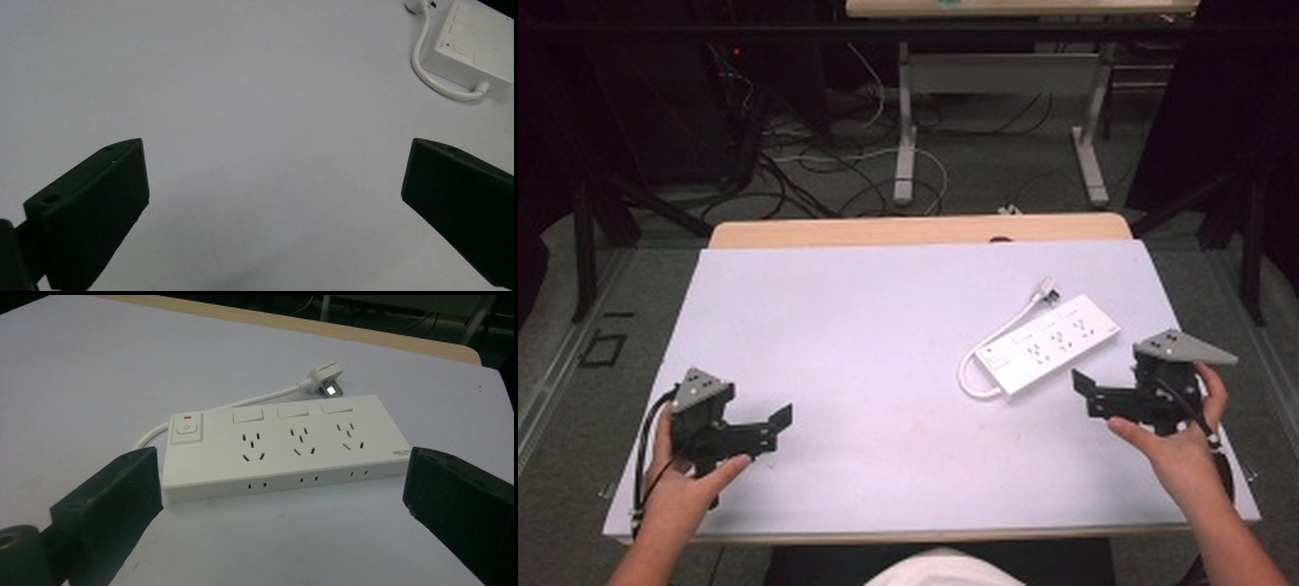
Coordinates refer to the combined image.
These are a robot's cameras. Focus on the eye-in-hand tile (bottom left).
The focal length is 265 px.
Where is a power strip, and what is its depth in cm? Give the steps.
Location: (285, 446)
Edge pixels: (166, 446), (390, 416)
Size in pixels = sqrt((390 - 166)**2 + (446 - 416)**2) = 226 px
Real size ~ 21.1 cm
Distance = focal length * real size / size in pixels = 265 * 21.1 / 226 = 24.7 cm
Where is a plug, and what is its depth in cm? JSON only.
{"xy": [325, 379], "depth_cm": 29.0}
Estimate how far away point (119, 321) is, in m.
0.467
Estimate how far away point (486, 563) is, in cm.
6.6
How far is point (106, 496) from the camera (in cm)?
6.4
